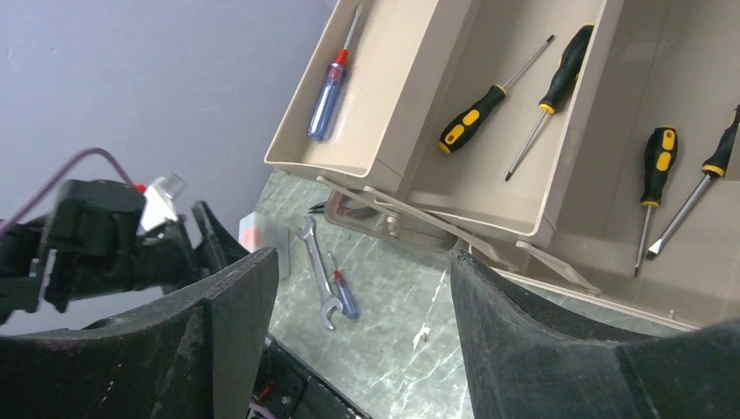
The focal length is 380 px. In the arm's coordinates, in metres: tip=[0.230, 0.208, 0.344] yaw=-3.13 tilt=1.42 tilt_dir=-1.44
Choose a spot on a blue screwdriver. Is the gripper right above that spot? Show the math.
Blue screwdriver: pixel (319, 127)
Spot straight below the gripper: (571, 356)
Offset right in the image ≈ -0.165 m
Offset up in the image ≈ 0.236 m
Image right, in the arm's axes = (cos(yaw), sin(yaw)) = (cos(-3.13), sin(-3.13)) = (-1.000, -0.012)
Image up, in the arm's axes = (-sin(yaw), cos(yaw)) = (0.012, -1.000)
Move = offset right * image right + offset up * image up = -0.165 * (-1.000, -0.012) + 0.236 * (0.012, -1.000) = (0.168, -0.234) m
Target = tip + move = (0.230, 0.208) + (0.168, -0.234) = (0.398, -0.026) m
Length of the move = sqrt(0.168^2 + (-0.234)^2) = 0.288 m
Lined up (within 0.02 m)? 0.288 >= 0.02, so no
